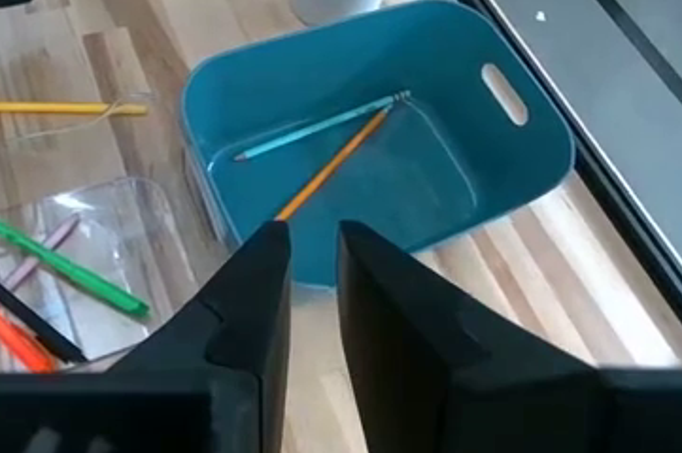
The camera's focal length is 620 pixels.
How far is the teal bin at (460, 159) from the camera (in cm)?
53.7
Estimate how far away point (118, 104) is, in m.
0.56
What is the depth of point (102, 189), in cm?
51.6
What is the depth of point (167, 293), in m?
0.48
